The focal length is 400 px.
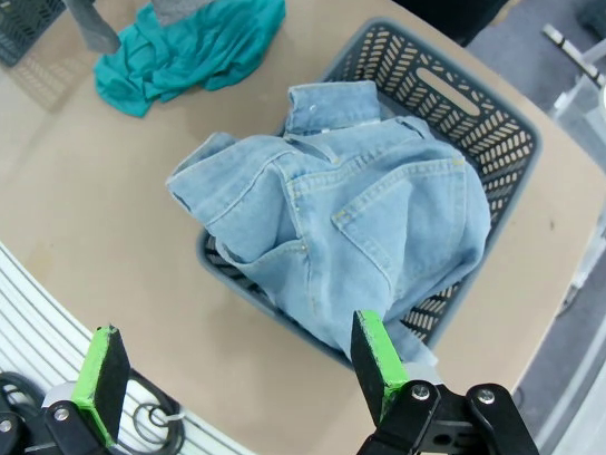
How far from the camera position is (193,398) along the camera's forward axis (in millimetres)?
434

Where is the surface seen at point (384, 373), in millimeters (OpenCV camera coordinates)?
(22, 39, 103)

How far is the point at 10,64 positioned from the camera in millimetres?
466

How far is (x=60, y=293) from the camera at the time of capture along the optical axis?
0.440 metres

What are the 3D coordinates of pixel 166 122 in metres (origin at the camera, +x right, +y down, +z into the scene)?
(-0.169, -0.130, 0.472)

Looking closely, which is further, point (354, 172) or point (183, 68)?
point (183, 68)

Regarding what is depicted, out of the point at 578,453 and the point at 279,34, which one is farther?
the point at 578,453

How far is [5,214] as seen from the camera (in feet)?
1.467

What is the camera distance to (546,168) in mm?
486

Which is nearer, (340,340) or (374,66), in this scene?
(340,340)

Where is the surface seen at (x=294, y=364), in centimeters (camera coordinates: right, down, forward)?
(-1.0, 15.5, 44.5)

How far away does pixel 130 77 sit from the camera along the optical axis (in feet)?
1.486

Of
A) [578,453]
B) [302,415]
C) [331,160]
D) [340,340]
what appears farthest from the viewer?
[578,453]

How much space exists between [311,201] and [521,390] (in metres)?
1.460

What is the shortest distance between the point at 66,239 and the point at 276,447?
36.1 centimetres

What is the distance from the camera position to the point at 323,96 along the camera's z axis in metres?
0.350

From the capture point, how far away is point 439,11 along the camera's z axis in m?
0.581

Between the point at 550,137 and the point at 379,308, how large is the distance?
409 millimetres

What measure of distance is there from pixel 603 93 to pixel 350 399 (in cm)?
63.0

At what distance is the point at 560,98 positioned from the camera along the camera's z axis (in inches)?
53.95

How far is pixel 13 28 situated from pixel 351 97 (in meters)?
0.489

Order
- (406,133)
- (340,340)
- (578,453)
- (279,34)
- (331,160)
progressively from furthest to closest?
(578,453)
(279,34)
(406,133)
(331,160)
(340,340)

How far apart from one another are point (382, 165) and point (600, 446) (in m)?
1.450
